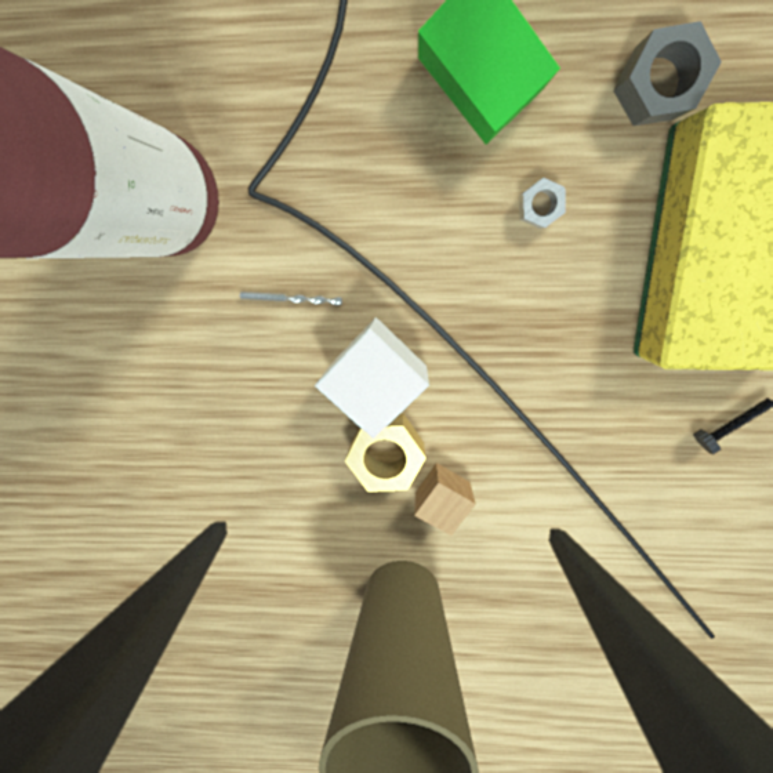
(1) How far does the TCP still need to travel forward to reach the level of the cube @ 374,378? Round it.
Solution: 11 cm ahead.
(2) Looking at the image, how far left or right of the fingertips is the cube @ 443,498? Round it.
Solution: Approximately 3 cm to the right.
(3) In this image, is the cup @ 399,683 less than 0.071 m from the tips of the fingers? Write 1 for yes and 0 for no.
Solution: 0
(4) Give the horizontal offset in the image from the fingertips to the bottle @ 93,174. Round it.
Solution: For the bottle @ 93,174: 9 cm to the left.
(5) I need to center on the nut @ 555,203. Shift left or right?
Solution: Confirmed: right.
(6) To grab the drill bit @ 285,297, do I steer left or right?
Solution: The answer is left.
